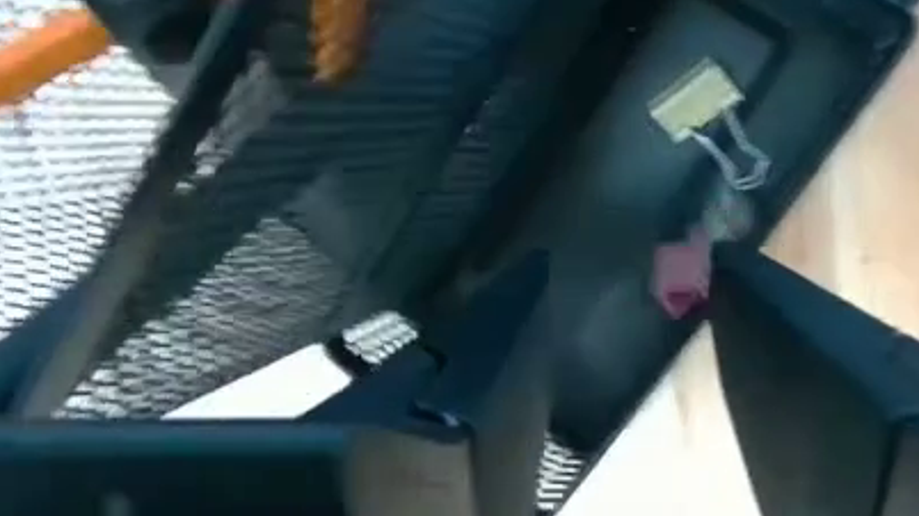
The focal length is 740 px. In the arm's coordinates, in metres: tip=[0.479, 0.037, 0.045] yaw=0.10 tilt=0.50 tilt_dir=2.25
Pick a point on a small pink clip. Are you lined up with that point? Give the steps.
Small pink clip: at (682, 277)
Going straight down, the gripper lands at: (676, 261)
Error right in the picture ≈ 0.001 m
Error up in the picture ≈ -0.003 m
Picture right, in the arm's axes = (cos(yaw), sin(yaw)) = (cos(0.10), sin(0.10)) = (0.995, 0.100)
Picture up, in the arm's axes = (-sin(yaw), cos(yaw)) = (-0.100, 0.995)
Move = error right * picture right + error up * picture up = 0.001 * (0.995, 0.100) + (-0.003) * (-0.100, 0.995) = (0.001, -0.003) m
Target = tip + move = (0.479, 0.037) + (0.001, -0.003) = (0.480, 0.034) m
Length of the move = sqrt(0.001^2 + (-0.003)^2) = 0.003 m
Lined up (within 0.02 m)? 0.003 < 0.02, so yes
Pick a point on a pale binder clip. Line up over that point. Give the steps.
Pale binder clip: at (700, 113)
Going straight down, the gripper lands at: (676, 261)
Error right in the picture ≈ 0.005 m
Error up in the picture ≈ 0.030 m
Picture right, in the arm's axes = (cos(yaw), sin(yaw)) = (cos(0.10), sin(0.10)) = (0.995, 0.100)
Picture up, in the arm's axes = (-sin(yaw), cos(yaw)) = (-0.100, 0.995)
Move = error right * picture right + error up * picture up = 0.005 * (0.995, 0.100) + 0.030 * (-0.100, 0.995) = (0.002, 0.030) m
Target = tip + move = (0.479, 0.037) + (0.002, 0.030) = (0.481, 0.067) m
Length of the move = sqrt(0.002^2 + 0.030^2) = 0.030 m
Lined up already (within 0.02 m)? 0.030 >= 0.02, so no
